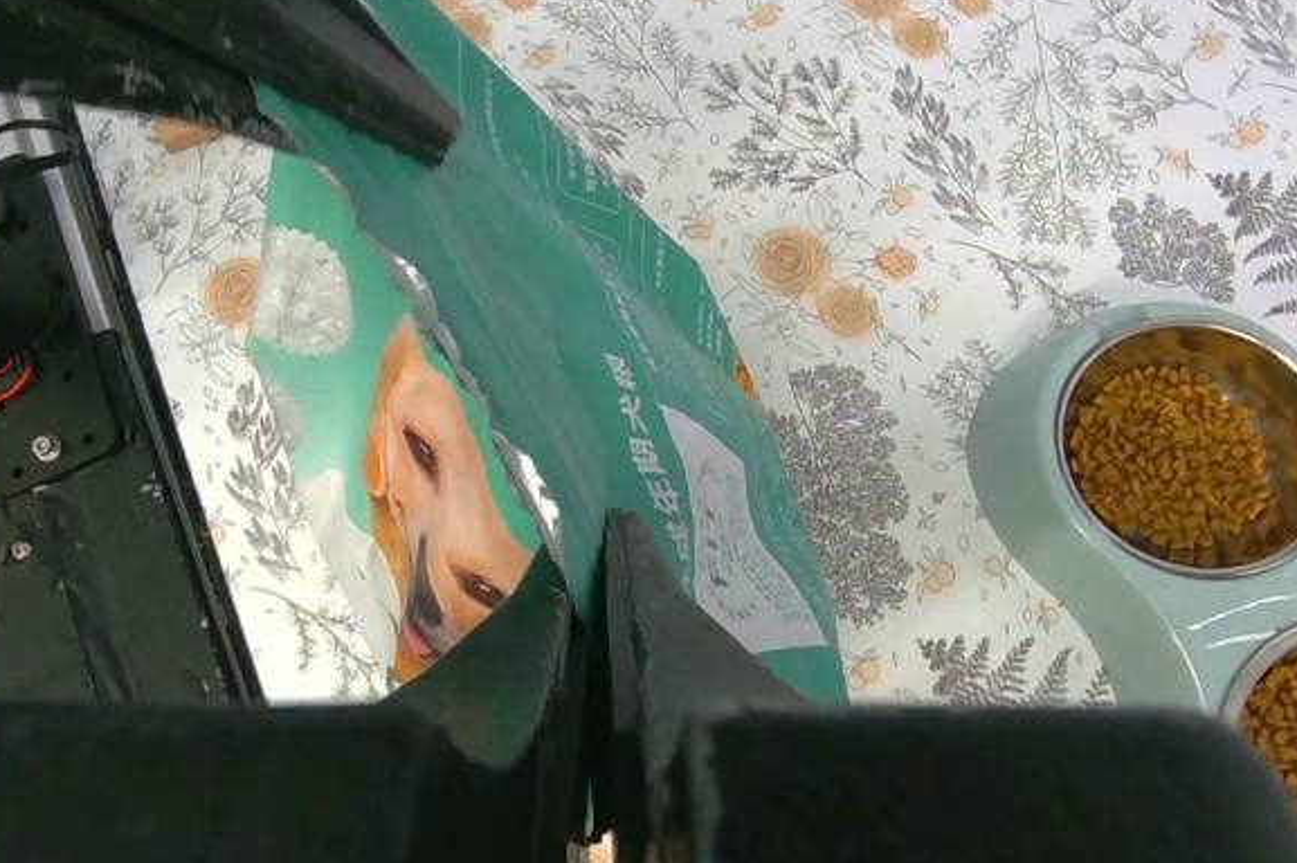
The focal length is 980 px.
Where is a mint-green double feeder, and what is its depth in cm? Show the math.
Location: (1178, 619)
Edges: (1069, 326), (1288, 625)
Size in pixels = sqrt((1288 - 1069)**2 + (625 - 326)**2) = 371 px
Real size ~ 15.4 cm
Depth = focal length * real size / size in pixels = 980 * 15.4 / 371 = 40.7 cm
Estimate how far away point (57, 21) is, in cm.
11.9
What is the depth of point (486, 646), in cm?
9.2
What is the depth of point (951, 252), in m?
0.516
